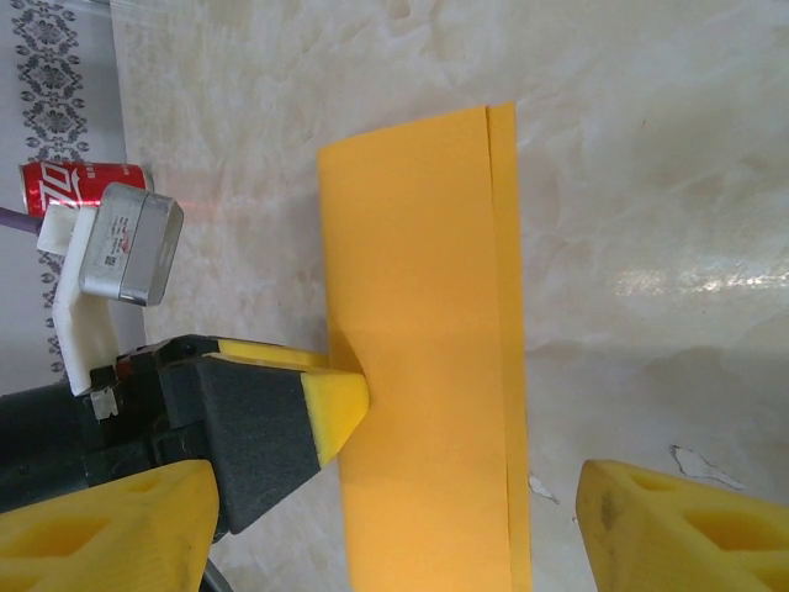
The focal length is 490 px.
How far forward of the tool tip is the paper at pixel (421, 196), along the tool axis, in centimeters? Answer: 11.7
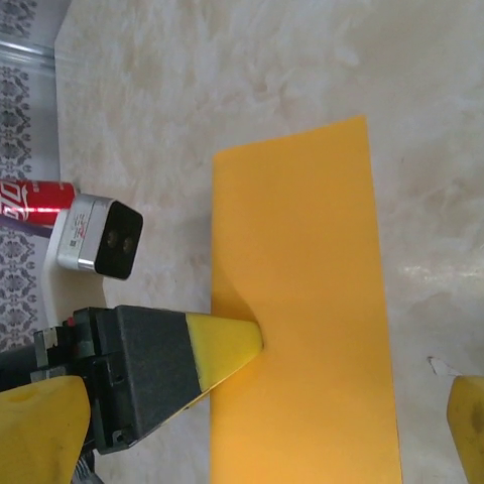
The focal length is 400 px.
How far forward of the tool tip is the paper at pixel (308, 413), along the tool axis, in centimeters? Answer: 8.2
